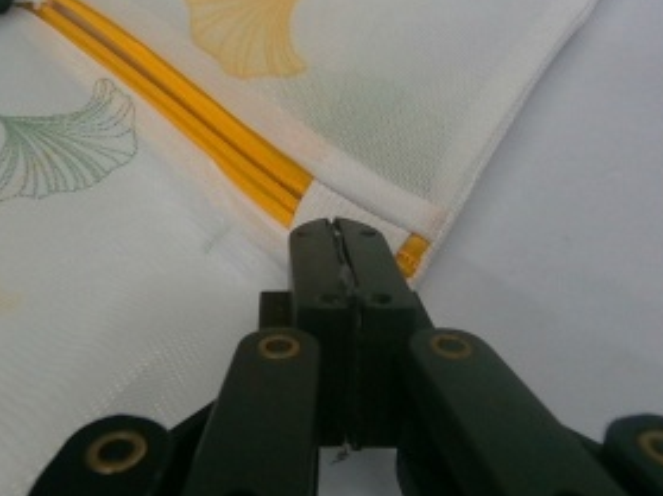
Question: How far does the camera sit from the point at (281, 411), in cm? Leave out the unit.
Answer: 5.6

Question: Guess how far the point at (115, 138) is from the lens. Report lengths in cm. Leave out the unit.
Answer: 12.5

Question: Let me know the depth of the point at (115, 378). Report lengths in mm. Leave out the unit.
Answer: 96

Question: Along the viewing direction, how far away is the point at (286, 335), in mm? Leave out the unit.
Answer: 68

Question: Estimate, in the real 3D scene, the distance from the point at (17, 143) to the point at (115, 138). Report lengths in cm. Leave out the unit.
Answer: 2.9

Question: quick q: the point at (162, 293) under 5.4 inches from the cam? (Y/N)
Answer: Y

